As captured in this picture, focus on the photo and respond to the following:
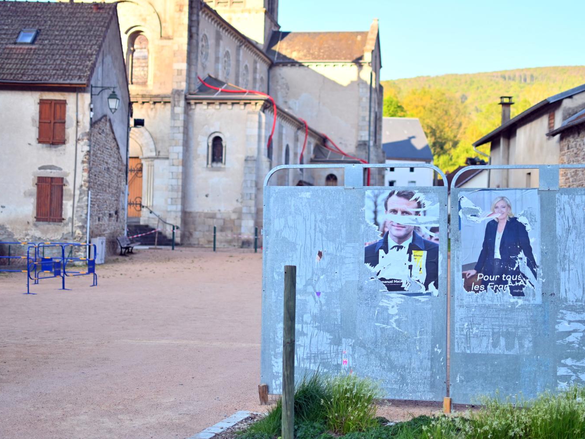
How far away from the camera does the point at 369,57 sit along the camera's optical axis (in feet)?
158

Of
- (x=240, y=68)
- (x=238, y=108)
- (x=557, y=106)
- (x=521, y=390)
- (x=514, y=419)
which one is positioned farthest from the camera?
(x=240, y=68)

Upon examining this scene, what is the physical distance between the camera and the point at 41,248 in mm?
21486

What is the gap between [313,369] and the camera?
635 centimetres

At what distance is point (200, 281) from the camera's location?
61.0 feet

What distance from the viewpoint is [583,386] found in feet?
19.6

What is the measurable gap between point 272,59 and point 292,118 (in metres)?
10.4

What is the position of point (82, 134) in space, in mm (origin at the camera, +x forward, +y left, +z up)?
(22013, 6265, 2523)

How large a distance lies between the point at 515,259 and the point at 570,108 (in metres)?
15.5

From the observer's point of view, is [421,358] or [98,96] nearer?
[421,358]

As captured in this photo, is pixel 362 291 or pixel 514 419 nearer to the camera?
pixel 514 419

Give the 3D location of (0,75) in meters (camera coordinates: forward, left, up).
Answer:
(21.65, 8.57, 4.22)

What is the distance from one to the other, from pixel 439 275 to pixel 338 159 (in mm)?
40294

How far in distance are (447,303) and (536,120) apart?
60.2 ft

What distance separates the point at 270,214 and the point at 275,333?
3.45 ft

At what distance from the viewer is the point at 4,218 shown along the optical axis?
21.9 m

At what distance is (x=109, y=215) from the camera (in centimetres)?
2467

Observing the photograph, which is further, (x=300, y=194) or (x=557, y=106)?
(x=557, y=106)

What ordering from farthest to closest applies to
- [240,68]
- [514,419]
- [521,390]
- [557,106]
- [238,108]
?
[240,68], [238,108], [557,106], [521,390], [514,419]

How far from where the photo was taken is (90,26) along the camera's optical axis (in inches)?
907

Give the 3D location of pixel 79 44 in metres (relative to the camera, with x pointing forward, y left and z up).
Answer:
(22.51, 6.50, 5.34)

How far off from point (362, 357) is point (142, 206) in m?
28.4

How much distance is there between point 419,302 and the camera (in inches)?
247
